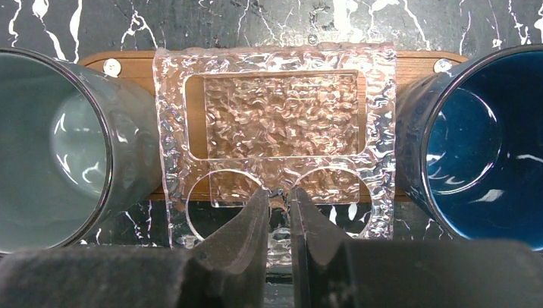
camera to the spot at pixel x=334, y=231 longer than camera to the spot at pixel x=507, y=51?
Answer:
No
From the camera, how far is the spot at pixel x=462, y=102? (Unit: centimeters)
Answer:
20.3 cm
Is the spot at pixel x=217, y=26 more than 48 cm from where the picture was taken?
Answer:
No
How far away does the spot at pixel x=129, y=64 sit from the point where this was shot? (Unit: centimeters)
Answer:
22.1 cm
Which of the two, the spot at pixel x=96, y=221 or the spot at pixel x=10, y=143, is further from the camera?
Answer:
The spot at pixel x=10, y=143
How far apart, point to point, are the spot at pixel x=507, y=51 and the spot at pixel x=462, y=102? (Unit: centimeters)
Answer:
8.4 cm
How far is the spot at pixel x=10, y=143 from the spot at pixel x=96, y=221? (Unit: centimeters)
Answer:
8.8 cm
